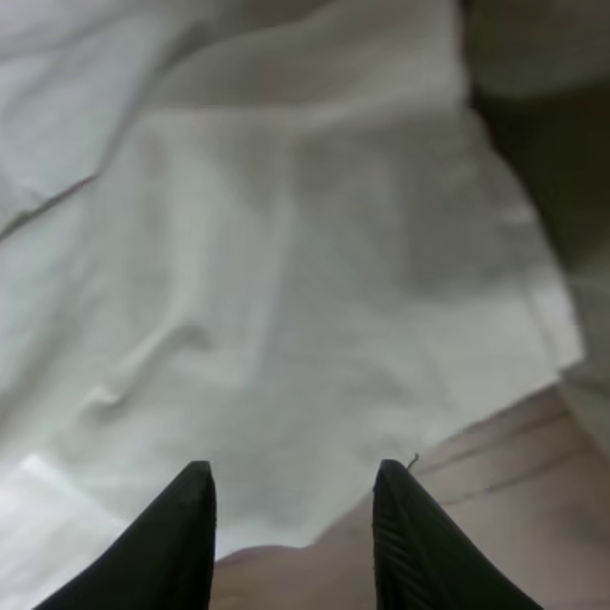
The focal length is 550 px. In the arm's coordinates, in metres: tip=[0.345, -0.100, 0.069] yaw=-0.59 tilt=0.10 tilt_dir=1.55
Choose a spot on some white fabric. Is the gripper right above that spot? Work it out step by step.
White fabric: pixel (151, 244)
Spot straight below the gripper: (306, 360)
Error right in the image ≈ -0.044 m
Error up in the image ≈ 0.027 m
Image right, in the arm's axes = (cos(yaw), sin(yaw)) = (cos(-0.59), sin(-0.59)) = (0.831, -0.556)
Image up, in the arm's axes = (-sin(yaw), cos(yaw)) = (0.556, 0.831)
Move = error right * image right + error up * image up = -0.044 * (0.831, -0.556) + 0.027 * (0.556, 0.831) = (-0.022, 0.047) m
New position = tip + move = (0.345, -0.100) + (-0.022, 0.047) = (0.323, -0.053) m
Length of the move = sqrt((-0.022)^2 + 0.047^2) = 0.052 m
Lined up (within 0.02 m)? 0.052 >= 0.02, so no
